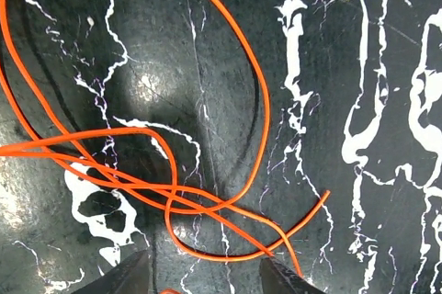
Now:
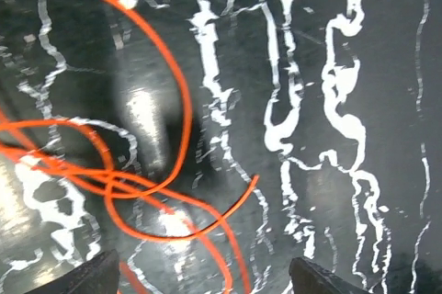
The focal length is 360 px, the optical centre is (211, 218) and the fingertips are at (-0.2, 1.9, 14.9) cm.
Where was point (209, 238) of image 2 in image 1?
[269, 257]
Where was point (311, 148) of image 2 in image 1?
[387, 161]
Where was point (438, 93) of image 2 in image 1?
out of view
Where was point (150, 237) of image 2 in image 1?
[207, 256]
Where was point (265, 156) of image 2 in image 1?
[339, 169]
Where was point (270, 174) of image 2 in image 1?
[342, 188]
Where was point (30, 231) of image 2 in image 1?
[74, 248]
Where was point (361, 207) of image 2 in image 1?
[429, 225]
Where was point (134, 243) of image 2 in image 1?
[189, 262]
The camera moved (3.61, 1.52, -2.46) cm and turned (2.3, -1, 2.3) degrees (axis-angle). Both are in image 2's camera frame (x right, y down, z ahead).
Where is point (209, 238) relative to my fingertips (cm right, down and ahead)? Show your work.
Match in image 1: (269, 257)
Lens distortion: small
Corrected for the turn = (269, 257) rotated by (-2.3, 1, -2.3) degrees = (278, 269)
Disparity in x = 278 - 209 = 69 px
Pixels from centre = 278 - 211 = 67 px
Depth = (focal length × move right - pixels from centre × move ahead) / disparity = (360 × 3.61 - 67 × (-2.46)) / 69 = (1299.6 - (-164.82)) / 69 = 1464.42 / 69 = 21.2 cm
Right of the camera = (x - centre x) × depth / focal length = (209 - 211) × 21.2 / 360 = -0.1 cm
Down from the camera = (y - centre y) × depth / focal length = (238 - 218) × 21.2 / 360 = 1.2 cm
Offset = (right, down, depth) - fingertips = (-0.1, 1.2, 21.2) - (-0.2, 1.9, 14.9) = (0.1, -0.7, 6.3) cm
Between the fingers? no
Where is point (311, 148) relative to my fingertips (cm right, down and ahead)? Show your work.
Match in image 1: (387, 161)
Lens distortion: small
Corrected for the turn = (387, 161) rotated by (-2.3, 1, -2.3) degrees = (392, 168)
Disparity in x = 392 - 311 = 81 px
Pixels from centre = 392 - 211 = 181 px
Depth = (focal length × move right - pixels from centre × move ahead) / disparity = (360 × 3.61 - 181 × (-2.46)) / 81 = (1299.6 - (-445.26)) / 81 = 1744.86 / 81 = 21.5 cm
Right of the camera = (x - centre x) × depth / focal length = (311 - 211) × 21.5 / 360 = 6.0 cm
Down from the camera = (y - centre y) × depth / focal length = (148 - 218) × 21.5 / 360 = -4.2 cm
Offset = (right, down, depth) - fingertips = (6.0, -4.2, 21.5) - (-0.2, 1.9, 14.9) = (6.2, -6.1, 6.6) cm
Between the fingers? no
